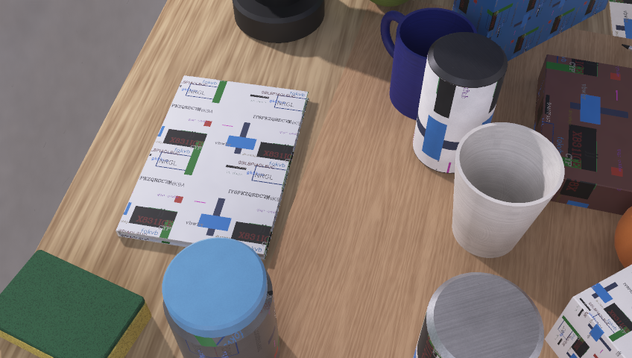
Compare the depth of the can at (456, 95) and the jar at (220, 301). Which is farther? can
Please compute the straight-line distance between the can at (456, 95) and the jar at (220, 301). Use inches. 10.2
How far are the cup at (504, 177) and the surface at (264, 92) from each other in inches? 10.1
